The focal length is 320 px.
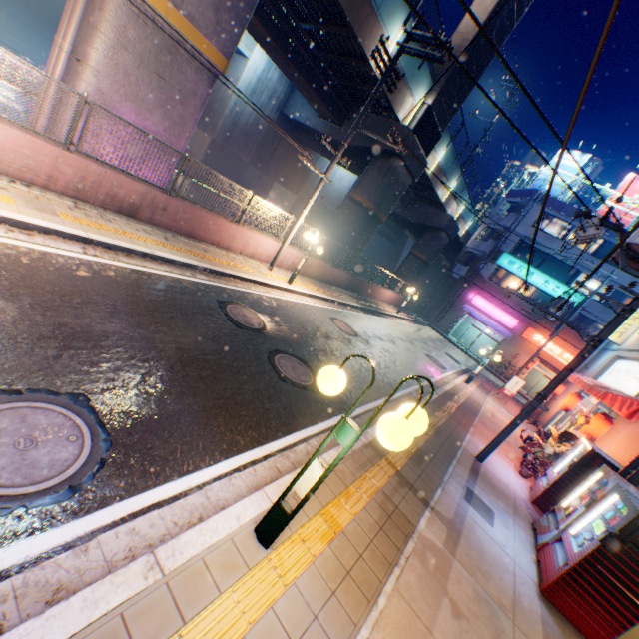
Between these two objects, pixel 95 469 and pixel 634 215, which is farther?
pixel 634 215

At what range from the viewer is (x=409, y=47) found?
10438 millimetres

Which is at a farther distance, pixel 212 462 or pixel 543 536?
pixel 543 536

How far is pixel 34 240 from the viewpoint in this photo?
5.80m

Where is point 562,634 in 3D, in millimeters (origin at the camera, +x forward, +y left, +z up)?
(4770, -3629, -4702)

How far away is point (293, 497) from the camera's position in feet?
13.2

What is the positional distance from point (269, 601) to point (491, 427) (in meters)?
12.1

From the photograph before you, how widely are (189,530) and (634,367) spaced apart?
17.7 metres

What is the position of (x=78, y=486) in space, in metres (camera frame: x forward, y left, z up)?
(2.96, 2.24, -1.55)

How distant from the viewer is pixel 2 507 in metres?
2.54

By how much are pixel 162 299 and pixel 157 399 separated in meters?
2.98

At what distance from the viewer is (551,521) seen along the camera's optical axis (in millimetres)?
6703

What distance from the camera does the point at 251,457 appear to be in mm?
4453

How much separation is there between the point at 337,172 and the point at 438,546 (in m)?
29.8

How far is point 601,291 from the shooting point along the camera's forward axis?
2752cm

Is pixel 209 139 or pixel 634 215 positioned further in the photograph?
pixel 634 215

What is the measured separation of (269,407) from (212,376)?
112cm

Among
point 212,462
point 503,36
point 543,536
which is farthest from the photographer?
point 503,36

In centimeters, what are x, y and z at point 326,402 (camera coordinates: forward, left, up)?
(702, -16, -183)

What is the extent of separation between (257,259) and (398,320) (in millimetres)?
13772

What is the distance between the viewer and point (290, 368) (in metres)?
7.35

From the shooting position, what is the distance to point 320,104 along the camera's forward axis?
17859mm

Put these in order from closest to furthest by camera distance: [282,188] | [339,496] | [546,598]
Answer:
[339,496] → [546,598] → [282,188]
